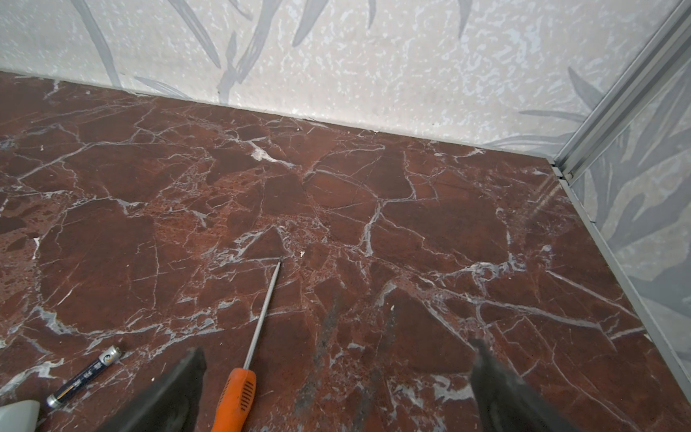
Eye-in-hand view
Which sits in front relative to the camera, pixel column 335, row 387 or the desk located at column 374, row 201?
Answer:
Pixel column 335, row 387
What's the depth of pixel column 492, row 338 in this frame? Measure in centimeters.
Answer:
Around 24.8 cm
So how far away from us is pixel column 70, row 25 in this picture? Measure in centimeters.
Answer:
Around 41.1 cm
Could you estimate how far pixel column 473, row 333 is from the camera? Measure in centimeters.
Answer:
Around 24.9 cm
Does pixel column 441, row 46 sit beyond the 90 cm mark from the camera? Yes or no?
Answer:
No
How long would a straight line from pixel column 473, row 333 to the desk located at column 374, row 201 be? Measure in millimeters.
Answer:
Around 166 mm
